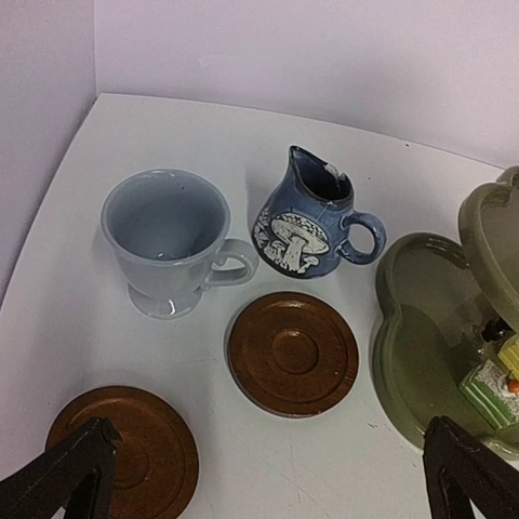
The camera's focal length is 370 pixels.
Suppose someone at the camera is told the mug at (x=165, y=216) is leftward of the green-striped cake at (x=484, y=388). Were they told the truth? Yes.
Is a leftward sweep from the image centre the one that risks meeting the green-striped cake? No.
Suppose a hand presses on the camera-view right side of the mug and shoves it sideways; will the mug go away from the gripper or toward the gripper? Away from the gripper.
